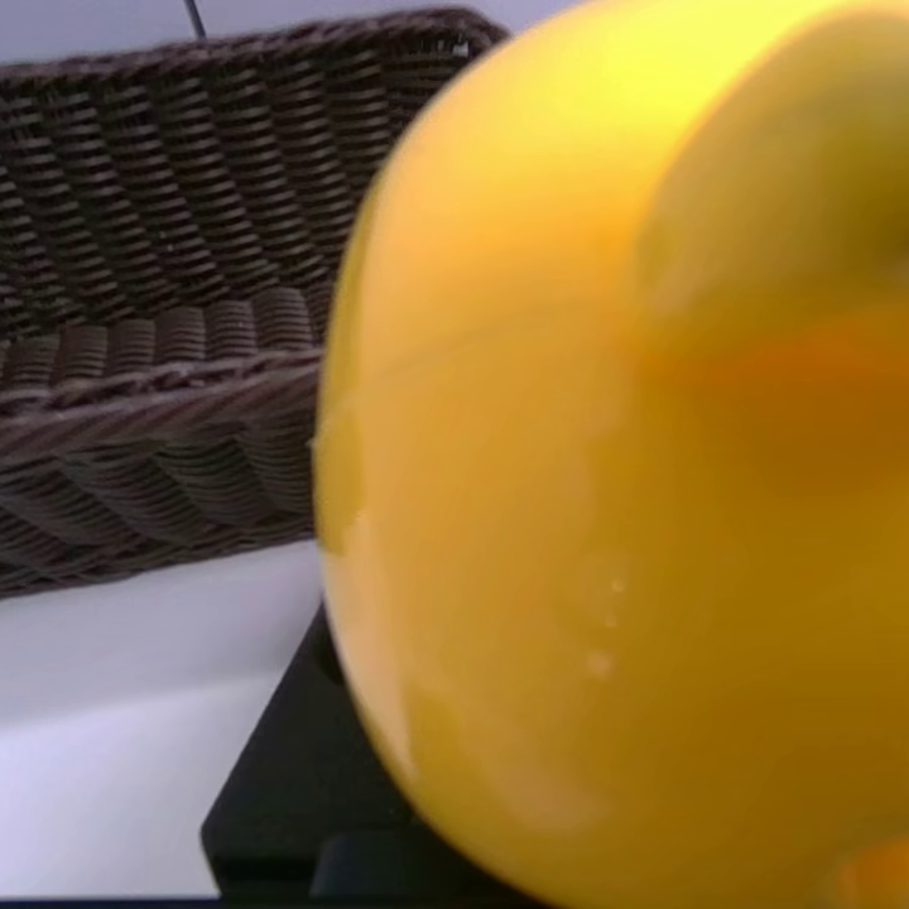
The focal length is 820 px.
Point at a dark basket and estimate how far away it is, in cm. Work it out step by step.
Position in the image: (42, 235)
Endpoints: (88, 58), (158, 565)
Span in the image = sqrt((158 - 88)^2 + (565 - 58)^2) = 512 px
True span: about 18.7 cm
Distance from the camera = focal length * true span / span in the image = 820 * 18.7 / 512 = 29.9 cm
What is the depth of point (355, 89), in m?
0.32
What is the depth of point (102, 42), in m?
0.30
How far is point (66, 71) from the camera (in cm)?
29.2
